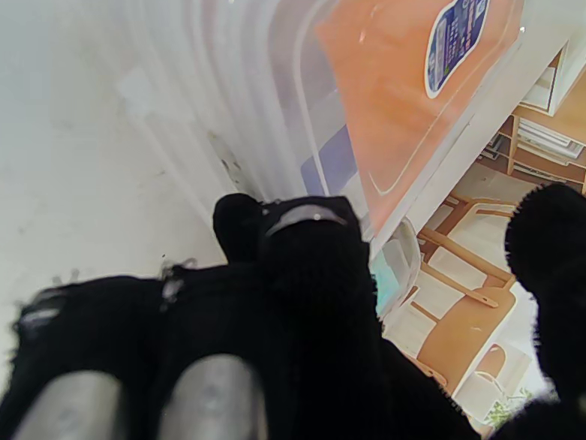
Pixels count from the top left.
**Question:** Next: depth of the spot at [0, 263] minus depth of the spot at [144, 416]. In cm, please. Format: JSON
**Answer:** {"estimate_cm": 8.4}

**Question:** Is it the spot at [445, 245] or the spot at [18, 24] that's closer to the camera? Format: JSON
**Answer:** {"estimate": "spot at [18, 24]"}

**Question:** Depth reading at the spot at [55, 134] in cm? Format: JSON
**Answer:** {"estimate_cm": 15.0}

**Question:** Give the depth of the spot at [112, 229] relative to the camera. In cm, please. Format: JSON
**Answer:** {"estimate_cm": 18.4}

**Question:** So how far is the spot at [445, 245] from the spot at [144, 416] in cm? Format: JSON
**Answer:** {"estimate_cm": 54.7}

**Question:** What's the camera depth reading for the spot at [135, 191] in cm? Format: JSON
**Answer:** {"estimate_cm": 18.3}

